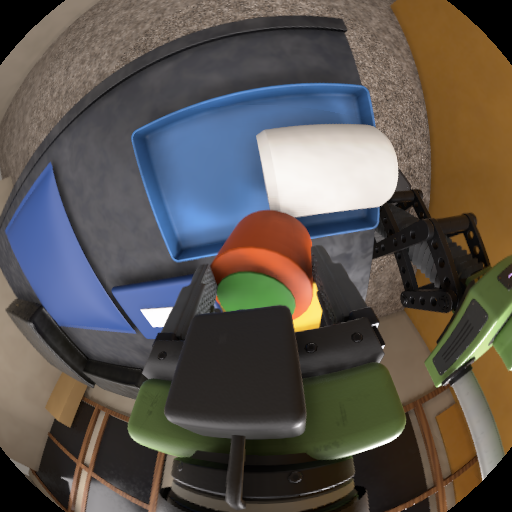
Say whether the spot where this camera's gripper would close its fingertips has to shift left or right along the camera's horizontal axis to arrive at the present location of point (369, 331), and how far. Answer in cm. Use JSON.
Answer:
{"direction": "right", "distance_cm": 3.8}

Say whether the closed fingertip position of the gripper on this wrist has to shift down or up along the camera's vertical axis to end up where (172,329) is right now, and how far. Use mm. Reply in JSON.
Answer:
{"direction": "down", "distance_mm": 29}

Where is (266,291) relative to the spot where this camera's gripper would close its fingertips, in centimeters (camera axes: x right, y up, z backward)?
(0.3, -1.6, 1.5)

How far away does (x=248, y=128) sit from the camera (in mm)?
230

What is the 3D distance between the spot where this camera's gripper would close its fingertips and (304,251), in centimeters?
4.0

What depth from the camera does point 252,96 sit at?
19.3 centimetres

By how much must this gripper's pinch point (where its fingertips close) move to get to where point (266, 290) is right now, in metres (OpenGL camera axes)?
(0.003, -0.015, 0.015)

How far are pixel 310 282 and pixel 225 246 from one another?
7.5 centimetres

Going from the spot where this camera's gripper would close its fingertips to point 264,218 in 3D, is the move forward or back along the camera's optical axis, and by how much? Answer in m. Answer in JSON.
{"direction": "forward", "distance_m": 0.021}

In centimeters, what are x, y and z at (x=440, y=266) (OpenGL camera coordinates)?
(43.8, -2.5, -30.7)

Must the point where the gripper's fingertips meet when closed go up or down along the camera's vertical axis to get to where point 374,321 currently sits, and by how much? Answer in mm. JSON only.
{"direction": "down", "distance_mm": 18}

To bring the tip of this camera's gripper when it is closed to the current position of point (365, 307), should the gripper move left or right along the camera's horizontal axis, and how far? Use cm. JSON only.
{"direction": "right", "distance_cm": 4.9}

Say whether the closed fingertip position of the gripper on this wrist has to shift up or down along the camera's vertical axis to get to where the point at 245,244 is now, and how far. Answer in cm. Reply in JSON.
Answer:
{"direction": "up", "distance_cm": 2.0}

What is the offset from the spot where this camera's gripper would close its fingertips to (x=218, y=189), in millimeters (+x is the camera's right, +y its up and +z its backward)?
(-61, 112, -118)

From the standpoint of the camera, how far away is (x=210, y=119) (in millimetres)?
222

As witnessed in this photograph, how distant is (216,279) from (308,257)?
82 millimetres

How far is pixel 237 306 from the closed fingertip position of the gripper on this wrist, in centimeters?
3.8

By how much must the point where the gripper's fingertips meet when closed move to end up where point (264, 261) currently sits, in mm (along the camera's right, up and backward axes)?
(2, 7, 17)

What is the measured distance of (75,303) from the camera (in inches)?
15.30

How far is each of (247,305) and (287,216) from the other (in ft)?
0.314
